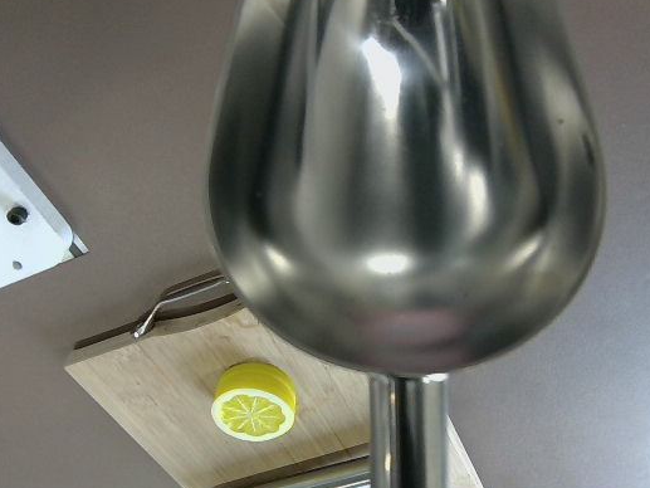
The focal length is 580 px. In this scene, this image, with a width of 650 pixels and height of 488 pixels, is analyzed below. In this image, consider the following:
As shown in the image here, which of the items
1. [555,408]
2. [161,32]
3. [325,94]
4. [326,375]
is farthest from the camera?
[555,408]

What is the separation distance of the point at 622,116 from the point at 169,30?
252mm

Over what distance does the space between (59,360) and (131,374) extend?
0.205ft

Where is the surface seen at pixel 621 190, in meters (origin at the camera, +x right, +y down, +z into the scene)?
(0.181, -0.033, 0.347)

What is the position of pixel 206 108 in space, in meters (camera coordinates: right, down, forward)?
(-0.066, -0.076, 0.333)

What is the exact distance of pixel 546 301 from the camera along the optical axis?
0.378ft

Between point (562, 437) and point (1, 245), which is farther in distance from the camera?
point (562, 437)

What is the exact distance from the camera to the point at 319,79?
10.8cm

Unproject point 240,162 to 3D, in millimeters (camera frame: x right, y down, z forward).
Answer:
(-16, -16, 114)

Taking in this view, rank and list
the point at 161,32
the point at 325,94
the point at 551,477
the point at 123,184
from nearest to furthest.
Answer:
1. the point at 325,94
2. the point at 161,32
3. the point at 123,184
4. the point at 551,477

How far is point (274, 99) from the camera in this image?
0.367ft

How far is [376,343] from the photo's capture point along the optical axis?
0.107m

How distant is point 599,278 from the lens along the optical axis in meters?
0.383

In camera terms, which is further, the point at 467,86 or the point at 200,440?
the point at 200,440

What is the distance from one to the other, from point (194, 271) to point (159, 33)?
15.4 cm

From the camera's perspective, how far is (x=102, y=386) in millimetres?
437

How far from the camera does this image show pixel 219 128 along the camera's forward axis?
124 millimetres

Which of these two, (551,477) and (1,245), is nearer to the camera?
(1,245)

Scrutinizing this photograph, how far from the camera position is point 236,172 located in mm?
114

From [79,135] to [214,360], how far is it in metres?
0.174

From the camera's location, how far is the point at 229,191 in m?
0.116

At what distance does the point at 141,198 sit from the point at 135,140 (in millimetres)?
38

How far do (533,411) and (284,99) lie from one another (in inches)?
16.59
